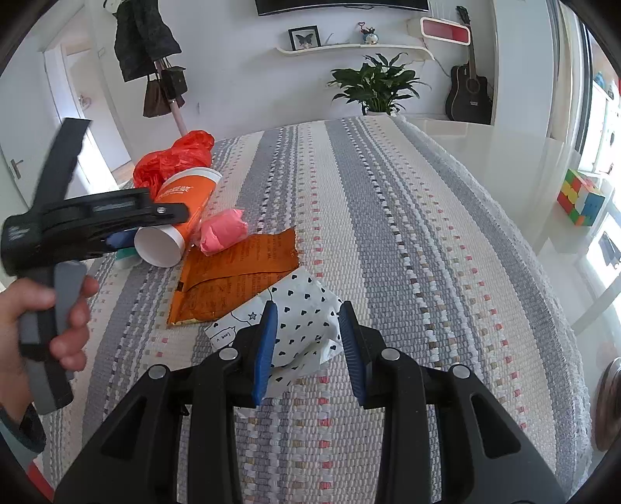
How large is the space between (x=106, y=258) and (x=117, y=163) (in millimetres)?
3542

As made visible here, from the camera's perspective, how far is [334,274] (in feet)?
0.593

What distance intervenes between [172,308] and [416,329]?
18.7 cm

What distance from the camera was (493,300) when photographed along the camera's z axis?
0.452ft

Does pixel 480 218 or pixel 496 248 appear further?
pixel 480 218

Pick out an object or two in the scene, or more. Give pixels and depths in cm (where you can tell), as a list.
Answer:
- colourful cube (580, 198)
- potted plant (379, 87): 103.3 cm
- striped woven cloth (408, 233): 19.9 cm
- guitar (470, 93): 114.3 cm
- orange foil wrapper (237, 279): 17.9 cm

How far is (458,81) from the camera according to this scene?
1116mm

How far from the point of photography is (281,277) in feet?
0.587

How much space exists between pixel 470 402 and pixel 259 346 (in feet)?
0.247

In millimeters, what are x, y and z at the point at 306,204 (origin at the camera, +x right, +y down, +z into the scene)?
(-4, -51, 248)

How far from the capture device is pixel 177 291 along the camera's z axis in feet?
0.607

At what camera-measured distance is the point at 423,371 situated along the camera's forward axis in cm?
7.1

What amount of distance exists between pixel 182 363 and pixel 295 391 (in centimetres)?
8.8

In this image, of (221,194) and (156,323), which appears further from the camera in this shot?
(221,194)

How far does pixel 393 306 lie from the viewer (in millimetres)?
154

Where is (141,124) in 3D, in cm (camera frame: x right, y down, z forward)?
(-132.7, -101.1, 133.2)

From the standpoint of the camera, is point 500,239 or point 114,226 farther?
point 500,239

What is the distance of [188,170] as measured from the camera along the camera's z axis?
0.858ft
